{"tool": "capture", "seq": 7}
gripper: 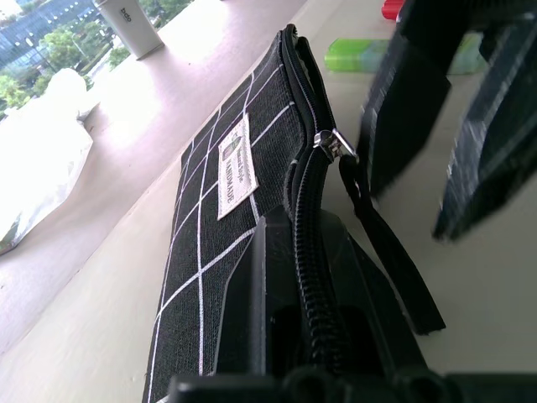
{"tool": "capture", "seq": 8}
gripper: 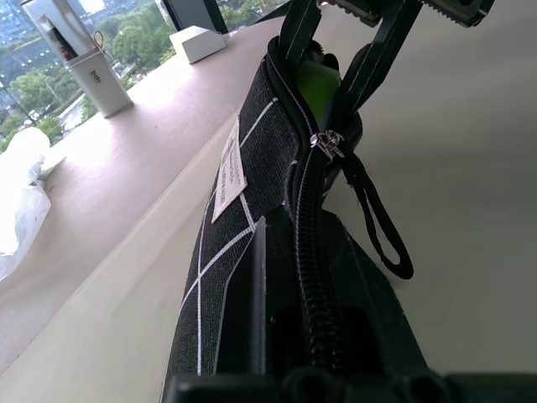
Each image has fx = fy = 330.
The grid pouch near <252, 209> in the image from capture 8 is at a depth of 11.4 centimetres.
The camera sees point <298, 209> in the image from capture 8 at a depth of 7.8 centimetres.
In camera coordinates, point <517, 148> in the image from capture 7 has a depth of 6.9 centimetres.
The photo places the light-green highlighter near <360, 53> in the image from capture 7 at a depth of 21.2 centimetres.
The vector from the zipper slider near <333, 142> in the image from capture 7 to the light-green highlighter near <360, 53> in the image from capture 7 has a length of 14.3 centimetres.
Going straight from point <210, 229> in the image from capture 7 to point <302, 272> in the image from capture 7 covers 7.4 centimetres.
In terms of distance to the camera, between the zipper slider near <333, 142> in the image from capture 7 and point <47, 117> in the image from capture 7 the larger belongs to point <47, 117> in the image from capture 7.
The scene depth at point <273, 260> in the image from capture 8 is 6.8 centimetres.
